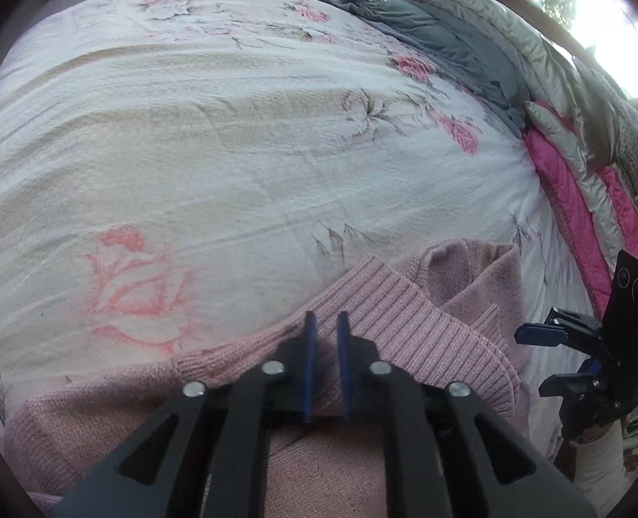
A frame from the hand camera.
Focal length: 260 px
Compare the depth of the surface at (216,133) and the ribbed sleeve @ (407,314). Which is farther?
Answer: surface at (216,133)
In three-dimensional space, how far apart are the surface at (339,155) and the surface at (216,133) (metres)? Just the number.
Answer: 0.107
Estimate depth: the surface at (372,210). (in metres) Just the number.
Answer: 0.204
